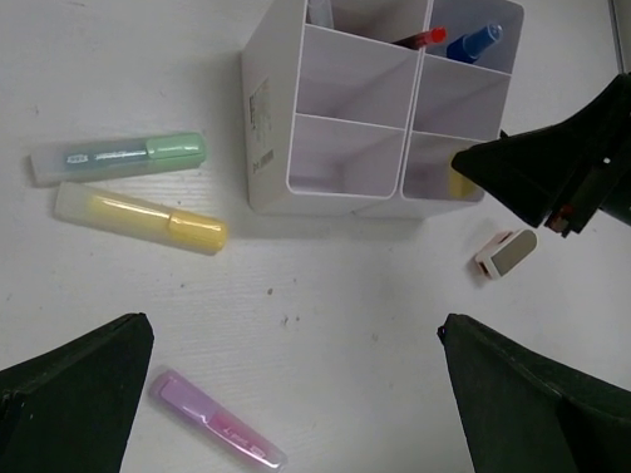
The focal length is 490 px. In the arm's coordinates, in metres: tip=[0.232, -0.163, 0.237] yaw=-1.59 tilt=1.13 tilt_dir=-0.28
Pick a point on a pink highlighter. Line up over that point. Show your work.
Pink highlighter: pixel (171, 388)
Spot straight below the gripper: (155, 342)
Offset right in the picture ≈ 0.010 m
Offset up in the picture ≈ -0.032 m
Picture right, in the arm's axes = (cos(yaw), sin(yaw)) = (cos(-1.59), sin(-1.59)) = (-0.019, -1.000)
Picture up, in the arm's axes = (-sin(yaw), cos(yaw)) = (1.000, -0.019)
Move = offset right × picture right + offset up × picture up = 0.010 × (-0.019, -1.000) + (-0.032) × (1.000, -0.019) = (-0.032, -0.009) m
Goal = tip + move = (0.232, -0.163) + (-0.032, -0.009) = (0.200, -0.172) m
Distance to move = √((-0.032)² + (-0.009)²) = 0.033 m
Lined up already (within 0.02 m)? 0.033 ≥ 0.02, so no
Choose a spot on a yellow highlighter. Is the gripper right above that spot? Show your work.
Yellow highlighter: pixel (84, 206)
Spot straight below the gripper: (155, 342)
Offset right in the picture ≈ -0.053 m
Offset up in the picture ≈ 0.090 m
Picture right, in the arm's axes = (cos(yaw), sin(yaw)) = (cos(-1.59), sin(-1.59)) = (-0.019, -1.000)
Picture up, in the arm's axes = (-sin(yaw), cos(yaw)) = (1.000, -0.019)
Move = offset right × picture right + offset up × picture up = -0.053 × (-0.019, -1.000) + 0.090 × (1.000, -0.019) = (0.091, 0.051) m
Goal = tip + move = (0.232, -0.163) + (0.091, 0.051) = (0.323, -0.112) m
Distance to move = √(0.091² + 0.051²) = 0.104 m
Lined up (within 0.02 m)? 0.104 ≥ 0.02, so no
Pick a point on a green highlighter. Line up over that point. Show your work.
Green highlighter: pixel (124, 157)
Spot straight below the gripper: (155, 342)
Offset right in the picture ≈ -0.030 m
Offset up in the picture ≈ 0.126 m
Picture right, in the arm's axes = (cos(yaw), sin(yaw)) = (cos(-1.59), sin(-1.59)) = (-0.019, -1.000)
Picture up, in the arm's axes = (-sin(yaw), cos(yaw)) = (1.000, -0.019)
Move = offset right × picture right + offset up × picture up = -0.030 × (-0.019, -1.000) + 0.126 × (1.000, -0.019) = (0.127, 0.028) m
Goal = tip + move = (0.232, -0.163) + (0.127, 0.028) = (0.359, -0.135) m
Distance to move = √(0.127² + 0.028²) = 0.130 m
Lined up already (within 0.02 m)? 0.130 ≥ 0.02, so no
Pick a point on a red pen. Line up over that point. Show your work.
Red pen: pixel (428, 38)
Spot straight below the gripper: (155, 342)
Offset right in the picture ≈ 0.144 m
Offset up in the picture ≈ 0.201 m
Picture right, in the arm's axes = (cos(yaw), sin(yaw)) = (cos(-1.59), sin(-1.59)) = (-0.019, -1.000)
Picture up, in the arm's axes = (-sin(yaw), cos(yaw)) = (1.000, -0.019)
Move = offset right × picture right + offset up × picture up = 0.144 × (-0.019, -1.000) + 0.201 × (1.000, -0.019) = (0.198, -0.148) m
Goal = tip + move = (0.232, -0.163) + (0.198, -0.148) = (0.430, -0.311) m
Distance to move = √(0.198² + (-0.148)²) = 0.247 m
Lined up already (within 0.02 m)? 0.247 ≥ 0.02, so no
